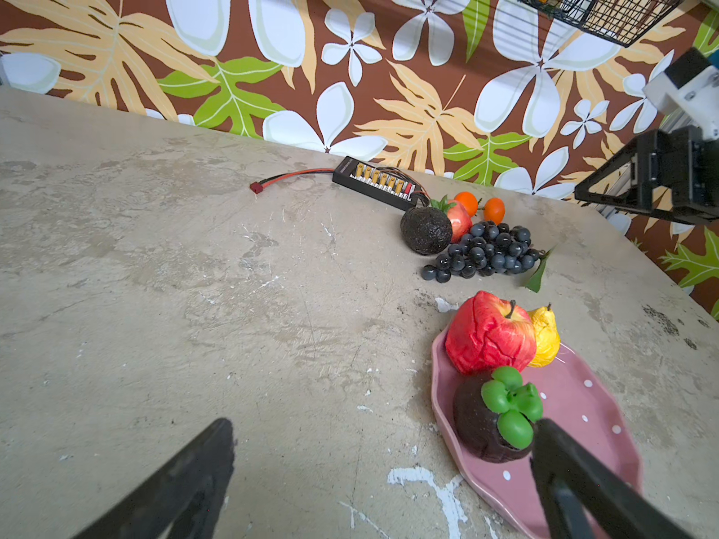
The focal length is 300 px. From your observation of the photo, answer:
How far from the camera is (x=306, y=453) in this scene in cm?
21.8

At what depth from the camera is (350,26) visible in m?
0.464

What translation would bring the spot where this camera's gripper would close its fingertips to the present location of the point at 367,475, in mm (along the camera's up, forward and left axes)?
(-88, 121, 1)

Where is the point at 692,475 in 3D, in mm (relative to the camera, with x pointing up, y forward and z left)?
(-188, 271, -324)

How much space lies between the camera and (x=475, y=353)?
0.808 ft

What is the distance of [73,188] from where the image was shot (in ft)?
1.122

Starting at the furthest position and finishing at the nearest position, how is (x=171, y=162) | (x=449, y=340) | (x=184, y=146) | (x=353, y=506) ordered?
1. (x=184, y=146)
2. (x=171, y=162)
3. (x=449, y=340)
4. (x=353, y=506)

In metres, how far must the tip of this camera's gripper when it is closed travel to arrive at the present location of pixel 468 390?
0.152

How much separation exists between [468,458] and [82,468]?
0.249m

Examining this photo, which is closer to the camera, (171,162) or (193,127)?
(171,162)

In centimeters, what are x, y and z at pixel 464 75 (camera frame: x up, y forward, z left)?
(32.4, 52.4, -19.0)

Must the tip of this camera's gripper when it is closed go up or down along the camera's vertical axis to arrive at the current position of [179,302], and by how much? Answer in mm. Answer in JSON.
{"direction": "up", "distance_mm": 22}

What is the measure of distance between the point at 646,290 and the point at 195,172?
2.424 feet

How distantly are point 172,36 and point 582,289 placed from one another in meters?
0.706

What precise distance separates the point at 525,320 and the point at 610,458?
142 mm

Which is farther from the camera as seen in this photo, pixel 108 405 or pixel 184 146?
pixel 184 146

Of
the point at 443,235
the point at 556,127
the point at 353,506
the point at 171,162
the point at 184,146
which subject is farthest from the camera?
the point at 556,127

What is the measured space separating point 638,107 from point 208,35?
82.2 centimetres

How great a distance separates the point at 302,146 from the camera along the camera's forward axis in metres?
0.579

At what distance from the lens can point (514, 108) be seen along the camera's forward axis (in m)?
0.570

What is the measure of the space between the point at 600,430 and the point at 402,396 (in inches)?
7.68

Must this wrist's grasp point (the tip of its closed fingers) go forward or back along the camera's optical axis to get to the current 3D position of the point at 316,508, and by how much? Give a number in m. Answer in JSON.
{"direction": "forward", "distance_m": 0.103}

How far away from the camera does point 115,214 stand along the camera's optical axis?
13.01 inches

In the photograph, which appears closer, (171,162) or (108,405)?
(108,405)

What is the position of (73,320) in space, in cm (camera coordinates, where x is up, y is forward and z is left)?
(-3.6, 24.8, 21.5)

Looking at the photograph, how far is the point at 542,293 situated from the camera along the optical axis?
16.33 inches

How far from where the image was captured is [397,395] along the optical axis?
262 millimetres
